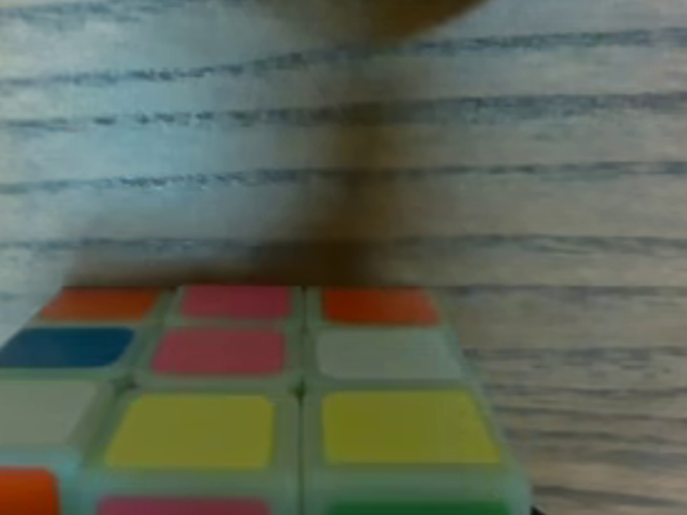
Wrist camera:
**Find the depth of point [322, 498].
(A) 5 cm (B) 7 cm (C) 3 cm**
(B)

**Compared with point [170, 227], is point [48, 471] farther from the camera?
(A) Yes (B) No**
(B)

**Could you estimate how far point [665, 240] is from the camera?
(A) 19 cm (B) 12 cm (C) 30 cm**
(B)

